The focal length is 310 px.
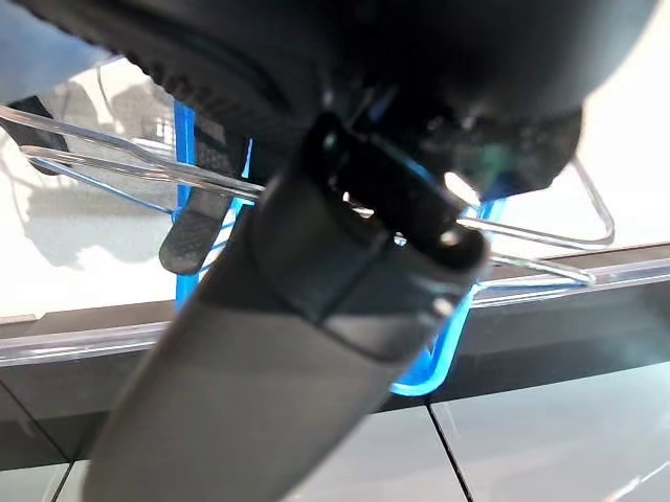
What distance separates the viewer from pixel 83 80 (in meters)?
0.436

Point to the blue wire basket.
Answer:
(428, 366)

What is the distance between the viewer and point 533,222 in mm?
694

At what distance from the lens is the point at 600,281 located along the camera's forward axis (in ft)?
2.126

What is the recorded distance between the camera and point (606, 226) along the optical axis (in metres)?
0.730

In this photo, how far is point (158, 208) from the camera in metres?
0.541

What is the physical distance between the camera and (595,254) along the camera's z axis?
2.286ft

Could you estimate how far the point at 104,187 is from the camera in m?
0.511

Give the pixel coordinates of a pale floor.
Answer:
(73,240)
